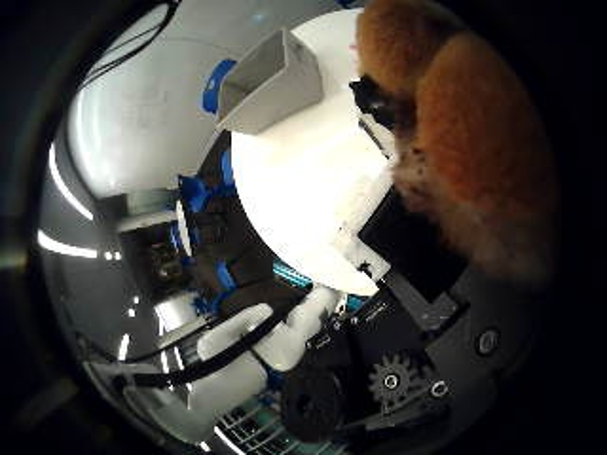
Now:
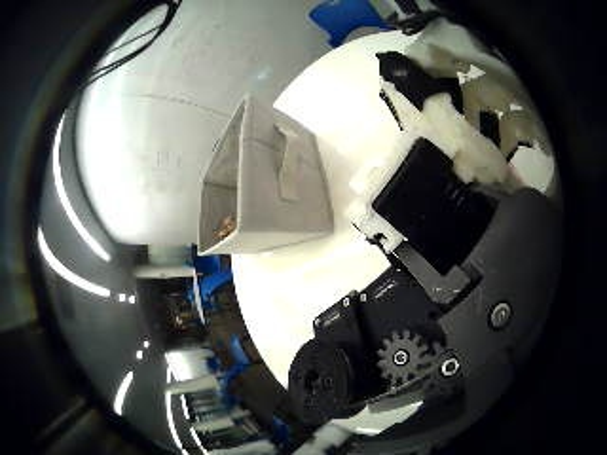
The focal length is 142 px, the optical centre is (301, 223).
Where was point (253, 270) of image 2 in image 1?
[256, 149]
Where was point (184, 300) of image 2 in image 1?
[166, 251]
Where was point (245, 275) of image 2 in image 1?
[247, 159]
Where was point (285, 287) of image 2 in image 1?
[286, 146]
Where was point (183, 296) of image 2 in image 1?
[165, 245]
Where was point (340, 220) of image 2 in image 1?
[327, 95]
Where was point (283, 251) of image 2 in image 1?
[286, 122]
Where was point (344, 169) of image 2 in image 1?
[332, 72]
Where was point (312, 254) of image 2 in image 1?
[308, 117]
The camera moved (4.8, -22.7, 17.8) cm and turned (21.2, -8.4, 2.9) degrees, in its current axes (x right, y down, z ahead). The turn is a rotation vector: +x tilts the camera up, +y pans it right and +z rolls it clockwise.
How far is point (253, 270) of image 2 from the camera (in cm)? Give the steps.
Same point in image 1: (256, 149)
Lens distortion: too large to triangulate
Depth ≈ 42.9 cm
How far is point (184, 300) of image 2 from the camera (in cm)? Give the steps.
Same point in image 1: (166, 251)
Lens distortion: too large to triangulate
Depth ≈ 452.8 cm
